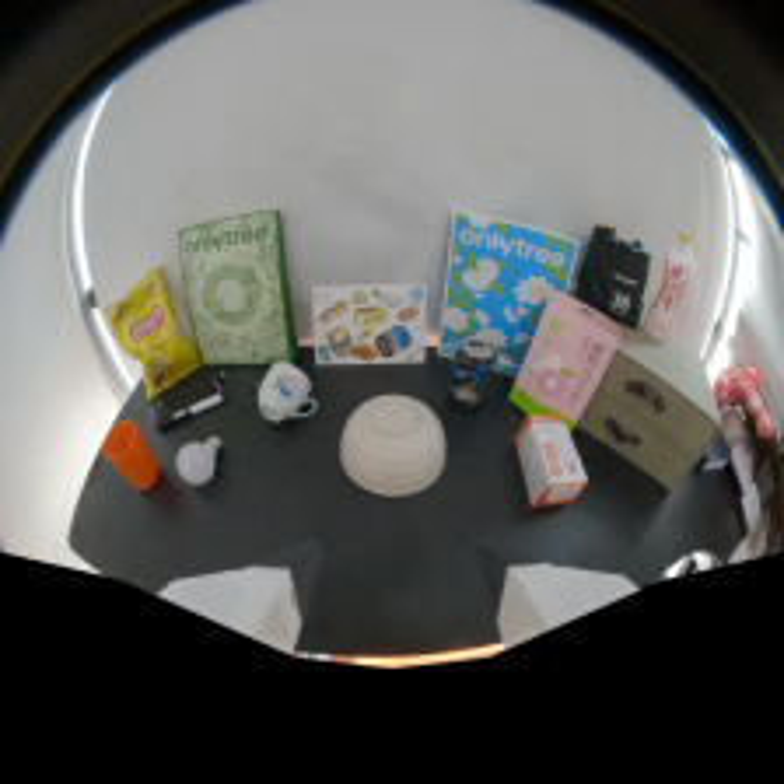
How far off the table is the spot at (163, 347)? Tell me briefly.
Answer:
Its height is 86 mm.
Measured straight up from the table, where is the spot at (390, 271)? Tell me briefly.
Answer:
It's 163 mm up.
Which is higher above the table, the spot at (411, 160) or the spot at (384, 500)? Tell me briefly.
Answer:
The spot at (411, 160) is higher.
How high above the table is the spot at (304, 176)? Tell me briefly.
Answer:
It's 341 mm up.
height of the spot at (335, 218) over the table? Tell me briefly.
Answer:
It's 261 mm up.
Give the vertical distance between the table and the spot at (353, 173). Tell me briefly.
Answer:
Its height is 340 mm.
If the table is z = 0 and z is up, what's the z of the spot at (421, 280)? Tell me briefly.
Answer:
Its height is 146 mm.
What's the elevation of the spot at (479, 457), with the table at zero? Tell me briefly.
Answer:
It's 0 mm up.
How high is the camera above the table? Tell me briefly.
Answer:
It's 342 mm up.
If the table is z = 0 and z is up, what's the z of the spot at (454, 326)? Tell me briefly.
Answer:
It's 72 mm up.
